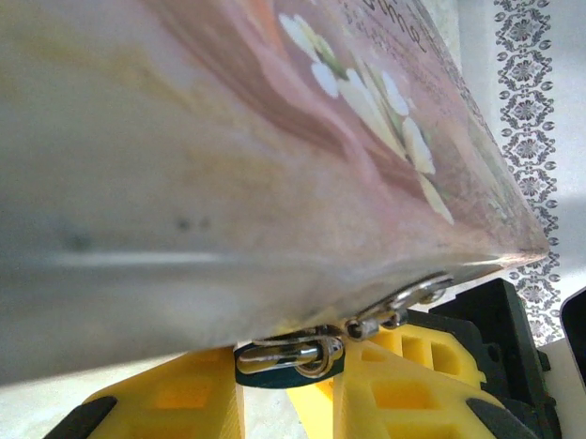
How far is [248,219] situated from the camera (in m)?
0.048

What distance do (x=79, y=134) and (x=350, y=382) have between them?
2.36 inches

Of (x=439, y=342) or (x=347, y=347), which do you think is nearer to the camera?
(x=347, y=347)

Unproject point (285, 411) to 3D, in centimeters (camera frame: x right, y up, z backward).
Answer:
(-0.5, -12.7, -24.0)

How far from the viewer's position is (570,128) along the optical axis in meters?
0.549

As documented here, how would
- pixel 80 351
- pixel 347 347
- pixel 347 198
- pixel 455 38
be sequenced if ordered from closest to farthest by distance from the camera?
pixel 80 351
pixel 347 198
pixel 347 347
pixel 455 38

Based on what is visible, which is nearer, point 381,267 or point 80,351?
point 80,351

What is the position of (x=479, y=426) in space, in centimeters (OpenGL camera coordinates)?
(2.9, -3.2, -5.6)

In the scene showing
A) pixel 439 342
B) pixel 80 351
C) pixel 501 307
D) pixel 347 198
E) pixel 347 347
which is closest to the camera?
pixel 80 351

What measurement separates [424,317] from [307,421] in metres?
0.056

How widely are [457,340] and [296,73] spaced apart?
11.8 centimetres

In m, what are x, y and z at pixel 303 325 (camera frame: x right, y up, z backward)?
(0.002, -0.018, -0.064)

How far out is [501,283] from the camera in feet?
0.519

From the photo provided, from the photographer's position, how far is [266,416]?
8.93 inches

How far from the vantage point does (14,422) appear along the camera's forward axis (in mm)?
129

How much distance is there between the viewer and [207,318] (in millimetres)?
48

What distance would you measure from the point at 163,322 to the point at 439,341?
0.116m

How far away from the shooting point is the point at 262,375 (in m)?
0.077

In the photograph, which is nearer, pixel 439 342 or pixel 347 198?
pixel 347 198

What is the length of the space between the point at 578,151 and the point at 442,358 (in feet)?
1.884

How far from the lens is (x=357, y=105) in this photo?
7.6 cm

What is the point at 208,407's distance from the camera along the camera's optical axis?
61 mm
